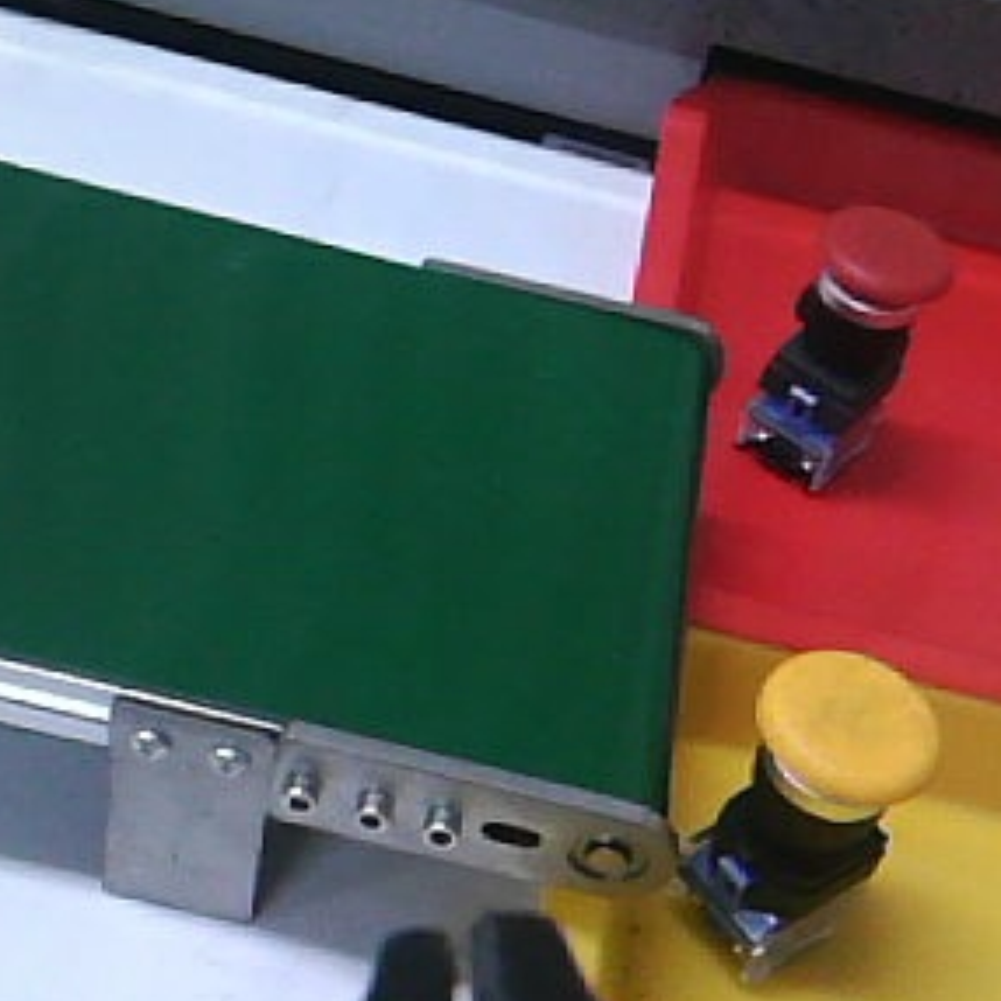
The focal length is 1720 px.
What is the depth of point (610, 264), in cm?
56.6
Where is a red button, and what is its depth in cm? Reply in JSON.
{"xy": [887, 260], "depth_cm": 45.7}
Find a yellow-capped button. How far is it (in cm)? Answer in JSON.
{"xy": [848, 733], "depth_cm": 34.7}
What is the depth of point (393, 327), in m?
0.42
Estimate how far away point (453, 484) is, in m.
0.39
